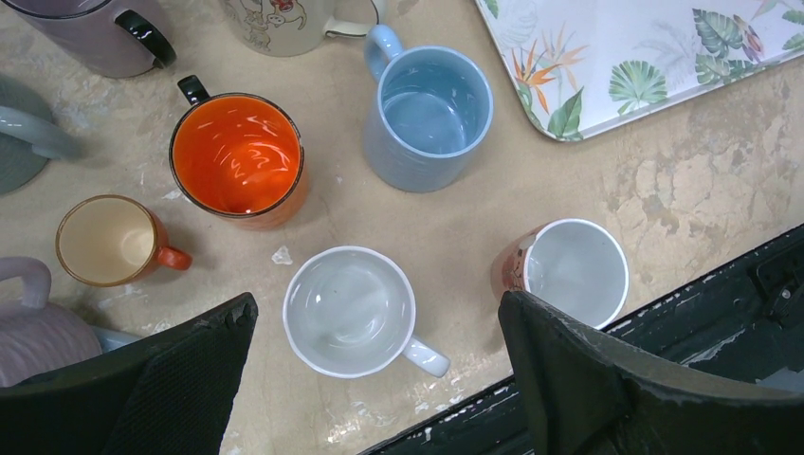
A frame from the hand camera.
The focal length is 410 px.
(1) Asked which side of the salmon mug located at column 113, row 245 the blue mug located at column 428, row 122 is on, which answer would be a lie, left or right?
Solution: left
(2) Which of the blue mug located at column 428, row 122 or the looped handle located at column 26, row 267 has the larger y coordinate if y increases upward in the image?
Solution: the blue mug
(3) Drag the salmon mug located at column 113, row 245 horizontally toward the nearest side edge of the frame. Which of its sides is at the front, left or right?
Solution: left
(4) Which side of the looped handle, right or left from the camera's view, is nearer to the blue mug located at column 428, row 122 for a hand to reach in?
Solution: right
(5) Going by the picture, should the looped handle be shifted right or left to make it less off-centre?
Solution: right
